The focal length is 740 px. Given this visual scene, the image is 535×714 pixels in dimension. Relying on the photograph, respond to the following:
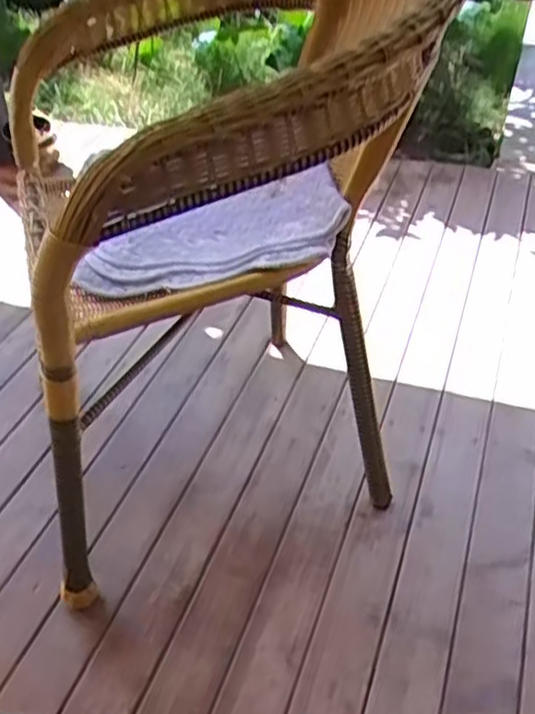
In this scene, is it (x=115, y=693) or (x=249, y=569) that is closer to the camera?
(x=115, y=693)

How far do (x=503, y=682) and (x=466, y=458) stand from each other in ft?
1.198

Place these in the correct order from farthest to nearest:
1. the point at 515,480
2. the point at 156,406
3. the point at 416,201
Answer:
the point at 416,201 → the point at 156,406 → the point at 515,480

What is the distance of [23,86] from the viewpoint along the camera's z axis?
1050 millimetres

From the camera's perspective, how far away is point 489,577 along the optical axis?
98.7 cm

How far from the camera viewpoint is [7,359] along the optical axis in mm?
1422

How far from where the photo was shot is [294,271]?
0.889 metres

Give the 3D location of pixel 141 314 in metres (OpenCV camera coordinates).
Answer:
(-0.138, -0.047, 0.806)

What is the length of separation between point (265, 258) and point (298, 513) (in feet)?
1.293

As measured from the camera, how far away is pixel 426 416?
1210 millimetres

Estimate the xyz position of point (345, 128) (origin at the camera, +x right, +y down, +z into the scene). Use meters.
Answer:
(0.074, -0.219, 0.717)

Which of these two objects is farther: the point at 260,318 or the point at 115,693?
the point at 260,318

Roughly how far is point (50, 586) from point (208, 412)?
15.29 inches

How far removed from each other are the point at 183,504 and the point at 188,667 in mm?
251

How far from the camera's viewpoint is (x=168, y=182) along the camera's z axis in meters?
0.677

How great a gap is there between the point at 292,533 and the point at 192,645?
0.204 meters

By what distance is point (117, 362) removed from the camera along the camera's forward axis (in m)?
1.296

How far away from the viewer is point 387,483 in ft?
3.530

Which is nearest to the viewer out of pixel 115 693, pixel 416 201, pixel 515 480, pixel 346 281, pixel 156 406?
pixel 115 693

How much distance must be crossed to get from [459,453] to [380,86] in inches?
24.97

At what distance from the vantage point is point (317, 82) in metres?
0.637

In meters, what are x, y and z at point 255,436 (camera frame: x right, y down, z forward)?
(-0.021, 0.131, 1.211)

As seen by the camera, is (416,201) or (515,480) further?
(416,201)
